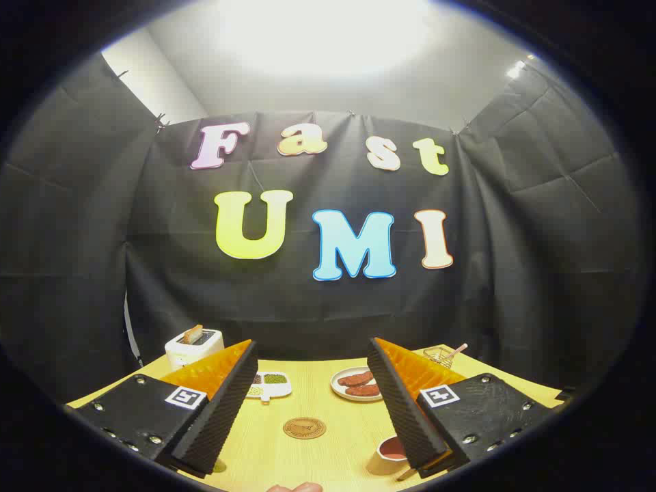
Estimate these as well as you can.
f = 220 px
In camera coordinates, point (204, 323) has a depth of 711mm.
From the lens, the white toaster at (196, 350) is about 420mm away.
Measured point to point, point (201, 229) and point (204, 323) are 420mm apart.
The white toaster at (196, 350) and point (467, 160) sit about 1545mm from each other.
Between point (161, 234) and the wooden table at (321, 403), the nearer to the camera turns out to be the wooden table at (321, 403).
